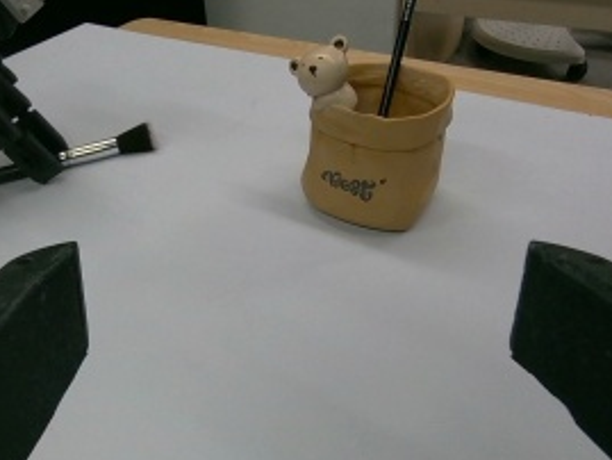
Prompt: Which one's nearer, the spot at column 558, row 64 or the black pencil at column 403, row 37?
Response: black pencil at column 403, row 37

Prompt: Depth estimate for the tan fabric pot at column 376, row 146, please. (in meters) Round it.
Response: 0.26

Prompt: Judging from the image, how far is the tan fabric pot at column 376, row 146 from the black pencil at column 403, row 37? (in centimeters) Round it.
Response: 8

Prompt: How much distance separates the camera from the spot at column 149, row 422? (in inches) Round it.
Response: 8

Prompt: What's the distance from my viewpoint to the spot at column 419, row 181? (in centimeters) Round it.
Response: 28

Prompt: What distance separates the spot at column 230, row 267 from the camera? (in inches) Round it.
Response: 11

